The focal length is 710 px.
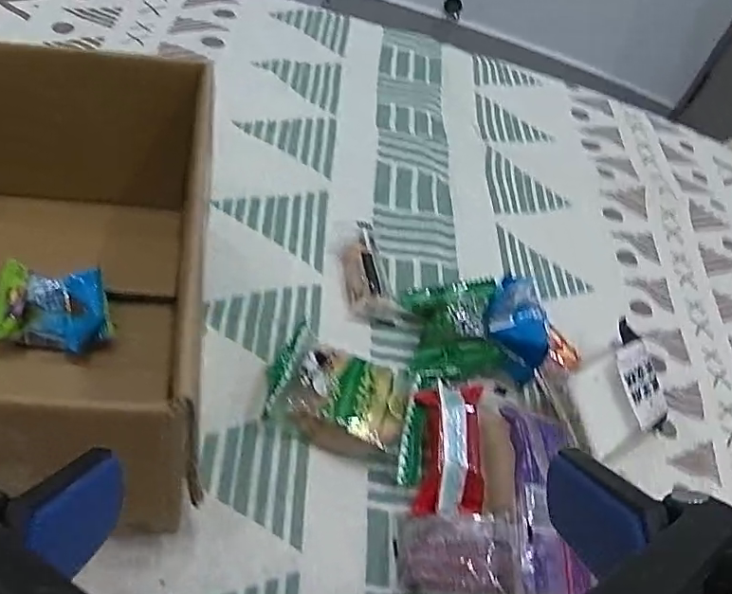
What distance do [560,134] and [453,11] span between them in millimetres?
1079

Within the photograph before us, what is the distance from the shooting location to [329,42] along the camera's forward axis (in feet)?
1.842

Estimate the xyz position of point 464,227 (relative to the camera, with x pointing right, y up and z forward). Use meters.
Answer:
(0.064, 0.045, 0.455)

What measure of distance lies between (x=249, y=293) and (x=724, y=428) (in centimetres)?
30.9

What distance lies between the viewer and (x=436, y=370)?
0.363 m

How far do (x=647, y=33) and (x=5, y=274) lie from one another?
1.623m

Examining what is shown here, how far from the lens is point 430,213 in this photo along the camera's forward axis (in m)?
0.456

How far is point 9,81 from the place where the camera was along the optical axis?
0.991 feet

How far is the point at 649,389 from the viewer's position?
36.9 cm

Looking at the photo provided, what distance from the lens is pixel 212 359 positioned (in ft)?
1.088

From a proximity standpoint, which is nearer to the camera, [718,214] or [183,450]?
[183,450]

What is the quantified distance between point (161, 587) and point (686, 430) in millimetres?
317

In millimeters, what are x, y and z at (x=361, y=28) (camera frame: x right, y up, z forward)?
(-2, 236, 591)

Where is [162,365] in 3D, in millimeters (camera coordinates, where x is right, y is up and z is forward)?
(-92, -31, 310)

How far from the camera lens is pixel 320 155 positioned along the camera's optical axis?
1.518 ft

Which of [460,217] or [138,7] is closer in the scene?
[460,217]

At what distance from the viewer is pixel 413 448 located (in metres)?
0.322

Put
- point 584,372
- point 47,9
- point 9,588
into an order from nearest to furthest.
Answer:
point 9,588, point 584,372, point 47,9

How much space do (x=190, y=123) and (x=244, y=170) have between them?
9.7 cm

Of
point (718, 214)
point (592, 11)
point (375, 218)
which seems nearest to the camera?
point (375, 218)

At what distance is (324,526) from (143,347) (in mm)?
116

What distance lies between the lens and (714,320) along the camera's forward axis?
0.476 m
